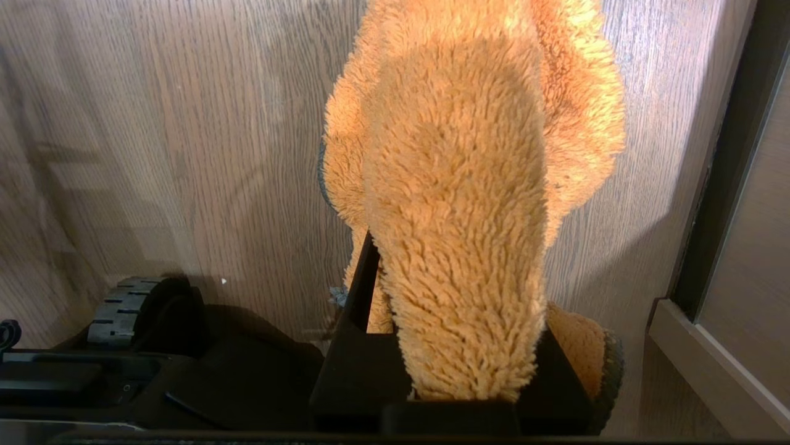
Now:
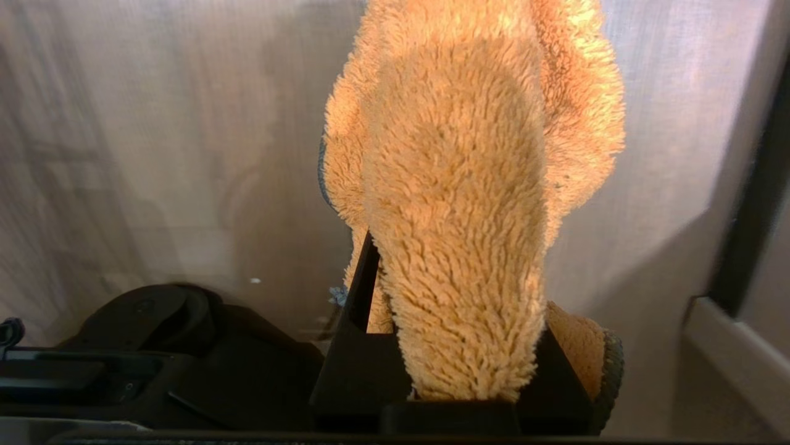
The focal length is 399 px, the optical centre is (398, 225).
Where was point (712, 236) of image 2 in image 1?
[673, 239]
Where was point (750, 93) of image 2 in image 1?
[705, 98]
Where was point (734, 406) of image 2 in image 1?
[699, 407]
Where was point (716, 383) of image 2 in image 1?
[681, 384]
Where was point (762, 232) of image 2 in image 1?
[718, 235]
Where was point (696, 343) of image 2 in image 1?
[659, 345]
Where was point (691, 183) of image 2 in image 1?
[651, 187]
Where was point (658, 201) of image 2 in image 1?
[619, 203]
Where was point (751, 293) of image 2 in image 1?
[708, 296]
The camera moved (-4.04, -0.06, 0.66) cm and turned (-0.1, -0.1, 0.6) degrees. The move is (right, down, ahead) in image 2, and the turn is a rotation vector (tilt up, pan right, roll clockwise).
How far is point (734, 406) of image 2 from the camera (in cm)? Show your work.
In image 1: (699, 407)
Lens distortion: small
Without the rotation = (699, 407) rotated by (0.1, 0.1, -0.6) degrees = (702, 403)
Disparity in x = 702 - 734 = -32 px
Pixels from centre = 702 - 398 = 304 px
Depth = (focal length * move right - pixels from centre * move ahead) / disparity = (399 * (-4.04) - 304 * 0.66) / (-32) = (-1611.96 - 200.64) / (-32) = -1812.6 / (-32) = 56.6 cm
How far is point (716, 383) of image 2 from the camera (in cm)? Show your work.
In image 1: (681, 384)
Lens distortion: small
Without the rotation = (681, 384) rotated by (0.1, 0.1, -0.6) degrees = (684, 380)
Disparity in x = 684 - 716 = -32 px
Pixels from centre = 684 - 398 = 286 px
Depth = (focal length * move right - pixels from centre * move ahead) / disparity = (399 * (-4.04) - 286 * 0.66) / (-32) = (-1611.96 - 188.76) / (-32) = -1800.72 / (-32) = 56.3 cm
